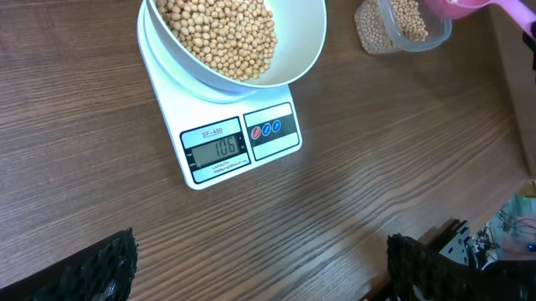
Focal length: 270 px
1. Is the arm lined up on the bowl at 300,17, give or take 1 inch?
A: Yes
B: No
B
2. Estimate the distance from the fingertips to the scale at 233,130.
A: 4 inches
B: 8 inches
B
3. Tell me how much farther the gripper must advance to line up with the bowl at 300,17.
A: 17 inches
B: 10 inches
B
